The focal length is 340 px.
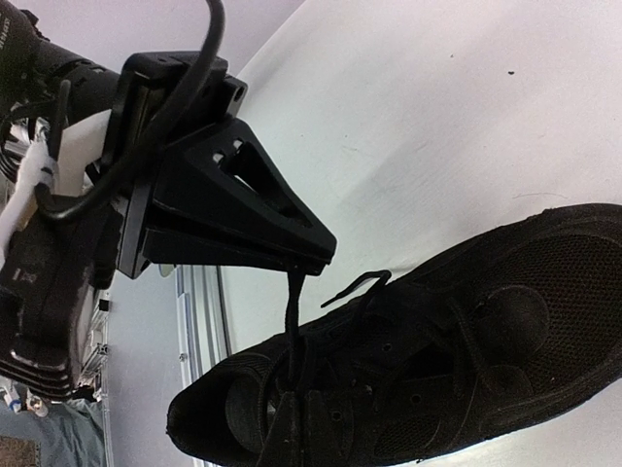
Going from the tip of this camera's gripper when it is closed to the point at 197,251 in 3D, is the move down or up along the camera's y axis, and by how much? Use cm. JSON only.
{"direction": "up", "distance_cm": 4.4}

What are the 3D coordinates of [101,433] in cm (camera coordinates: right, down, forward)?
(-57.5, 56.5, 71.5)

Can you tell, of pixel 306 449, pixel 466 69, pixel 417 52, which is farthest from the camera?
pixel 417 52

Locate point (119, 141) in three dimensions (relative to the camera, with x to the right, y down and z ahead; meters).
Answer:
(-0.066, -0.033, 0.105)

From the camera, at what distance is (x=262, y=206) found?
127 mm

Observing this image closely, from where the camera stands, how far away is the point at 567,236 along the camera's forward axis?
10.2 centimetres

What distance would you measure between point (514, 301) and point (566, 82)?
0.17 metres

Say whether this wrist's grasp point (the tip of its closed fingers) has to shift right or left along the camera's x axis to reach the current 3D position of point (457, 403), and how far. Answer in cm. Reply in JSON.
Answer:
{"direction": "right", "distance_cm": 5.4}

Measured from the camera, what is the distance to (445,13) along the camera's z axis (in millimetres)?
247

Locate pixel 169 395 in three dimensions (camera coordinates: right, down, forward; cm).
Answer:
(-18.2, 21.8, 39.4)

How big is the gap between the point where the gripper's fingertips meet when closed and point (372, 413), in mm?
34

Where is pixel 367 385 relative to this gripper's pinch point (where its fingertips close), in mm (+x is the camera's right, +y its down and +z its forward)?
(22, 6, 22)

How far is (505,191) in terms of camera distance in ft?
0.59

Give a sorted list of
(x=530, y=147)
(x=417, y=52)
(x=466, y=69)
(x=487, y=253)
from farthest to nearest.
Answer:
1. (x=417, y=52)
2. (x=466, y=69)
3. (x=530, y=147)
4. (x=487, y=253)

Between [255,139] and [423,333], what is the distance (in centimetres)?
11.5

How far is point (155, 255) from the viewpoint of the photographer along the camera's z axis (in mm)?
128

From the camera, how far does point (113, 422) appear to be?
0.56 meters

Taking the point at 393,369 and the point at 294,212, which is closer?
the point at 393,369

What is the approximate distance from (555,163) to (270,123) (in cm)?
32.9

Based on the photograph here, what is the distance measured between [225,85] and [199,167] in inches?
2.04

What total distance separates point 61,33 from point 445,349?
2.230 ft

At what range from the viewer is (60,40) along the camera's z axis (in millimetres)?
412

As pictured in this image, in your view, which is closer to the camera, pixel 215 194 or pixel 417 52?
pixel 215 194

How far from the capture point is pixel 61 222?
6.9 centimetres

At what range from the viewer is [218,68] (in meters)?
0.13

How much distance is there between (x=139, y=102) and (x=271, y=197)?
73mm

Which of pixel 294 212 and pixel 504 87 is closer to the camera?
pixel 294 212
